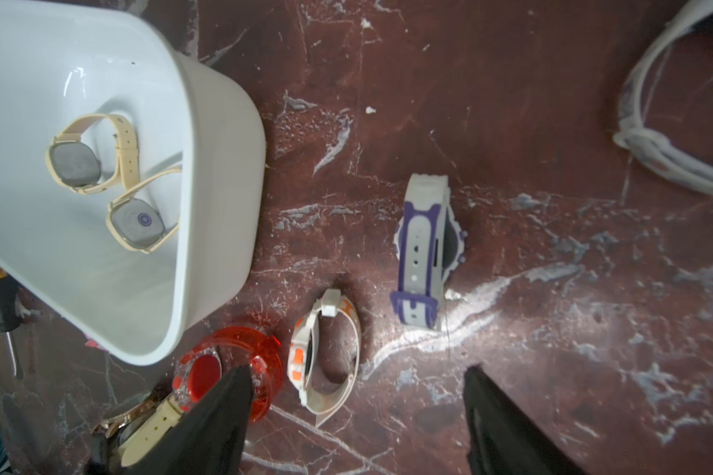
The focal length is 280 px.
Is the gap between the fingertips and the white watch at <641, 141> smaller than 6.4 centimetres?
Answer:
No.
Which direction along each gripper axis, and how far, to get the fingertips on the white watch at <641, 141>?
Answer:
Right by 10.1 centimetres; up by 6.6 centimetres; forward by 3.9 centimetres.
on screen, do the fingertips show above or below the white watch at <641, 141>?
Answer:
Below.
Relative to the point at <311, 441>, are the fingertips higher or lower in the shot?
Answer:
Higher.
